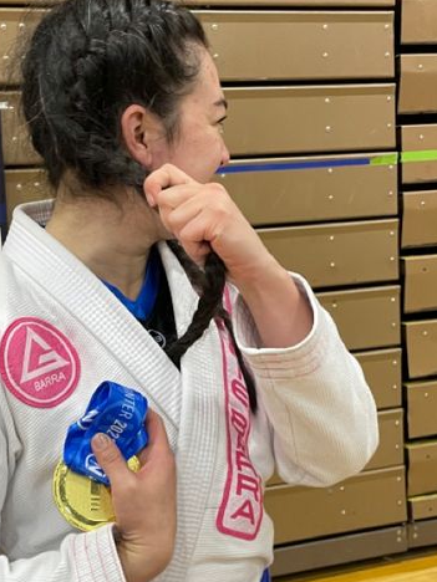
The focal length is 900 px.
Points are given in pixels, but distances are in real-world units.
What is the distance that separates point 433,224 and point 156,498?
304 centimetres

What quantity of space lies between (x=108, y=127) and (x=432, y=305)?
293 centimetres

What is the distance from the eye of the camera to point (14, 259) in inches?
37.7

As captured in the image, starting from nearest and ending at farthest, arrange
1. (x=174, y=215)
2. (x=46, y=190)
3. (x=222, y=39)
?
(x=174, y=215)
(x=46, y=190)
(x=222, y=39)

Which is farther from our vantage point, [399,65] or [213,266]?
[399,65]

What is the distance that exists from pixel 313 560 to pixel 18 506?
2742mm

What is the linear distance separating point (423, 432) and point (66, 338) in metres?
2.98

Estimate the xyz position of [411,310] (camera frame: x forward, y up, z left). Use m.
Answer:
(3.65, -0.08, -0.77)

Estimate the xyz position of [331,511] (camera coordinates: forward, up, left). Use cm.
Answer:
(348, -87, -45)

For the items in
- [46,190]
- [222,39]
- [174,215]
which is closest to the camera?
[174,215]

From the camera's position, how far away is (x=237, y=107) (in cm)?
334

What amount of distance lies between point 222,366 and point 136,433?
0.19m

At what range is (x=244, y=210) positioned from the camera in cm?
334

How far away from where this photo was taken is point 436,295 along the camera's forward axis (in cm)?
369

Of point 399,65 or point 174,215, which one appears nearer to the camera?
point 174,215

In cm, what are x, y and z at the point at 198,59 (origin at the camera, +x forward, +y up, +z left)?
(96, 23, 2)

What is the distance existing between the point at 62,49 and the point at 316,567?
9.51 ft

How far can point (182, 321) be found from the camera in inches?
39.5

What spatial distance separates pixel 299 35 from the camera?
135 inches

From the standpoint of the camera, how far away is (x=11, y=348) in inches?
34.5

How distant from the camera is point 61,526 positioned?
2.90ft

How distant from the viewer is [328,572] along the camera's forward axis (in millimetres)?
3471

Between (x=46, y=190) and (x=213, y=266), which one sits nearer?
(x=213, y=266)
